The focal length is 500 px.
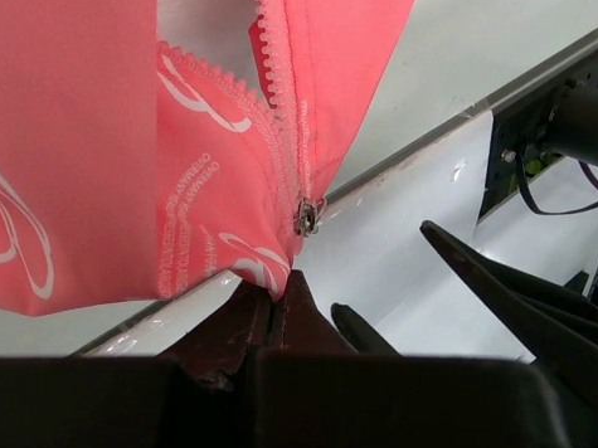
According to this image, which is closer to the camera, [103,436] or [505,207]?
[103,436]

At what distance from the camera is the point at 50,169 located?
0.094 meters

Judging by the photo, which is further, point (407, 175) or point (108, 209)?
point (407, 175)

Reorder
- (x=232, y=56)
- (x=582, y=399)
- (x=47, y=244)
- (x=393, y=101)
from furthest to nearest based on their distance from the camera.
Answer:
(x=393, y=101) → (x=232, y=56) → (x=582, y=399) → (x=47, y=244)

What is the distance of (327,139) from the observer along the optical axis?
5.85 inches

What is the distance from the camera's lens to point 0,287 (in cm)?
11.6

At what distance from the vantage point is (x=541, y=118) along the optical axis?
43.1 centimetres

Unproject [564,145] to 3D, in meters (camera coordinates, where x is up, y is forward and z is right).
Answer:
(0.070, 0.434, 0.235)

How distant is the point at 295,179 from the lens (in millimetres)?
139

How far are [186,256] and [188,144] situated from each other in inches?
0.97

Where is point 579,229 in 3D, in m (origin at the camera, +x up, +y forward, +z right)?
(-0.008, 0.689, 0.394)

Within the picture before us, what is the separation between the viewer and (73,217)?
9.9cm

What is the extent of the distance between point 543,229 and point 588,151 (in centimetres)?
19.4

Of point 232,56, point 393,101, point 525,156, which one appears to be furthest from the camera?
point 525,156

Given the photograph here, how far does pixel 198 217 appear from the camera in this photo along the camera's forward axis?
10.8 centimetres

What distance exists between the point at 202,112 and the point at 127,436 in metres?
0.088

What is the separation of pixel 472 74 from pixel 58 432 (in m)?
0.375

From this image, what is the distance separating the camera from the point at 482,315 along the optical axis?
0.585 meters

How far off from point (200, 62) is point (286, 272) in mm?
54

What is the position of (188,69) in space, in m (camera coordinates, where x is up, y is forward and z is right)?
(0.035, 0.113, -0.025)

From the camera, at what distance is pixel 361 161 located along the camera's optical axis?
320 millimetres

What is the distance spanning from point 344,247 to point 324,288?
0.108 ft

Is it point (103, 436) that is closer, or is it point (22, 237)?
point (103, 436)
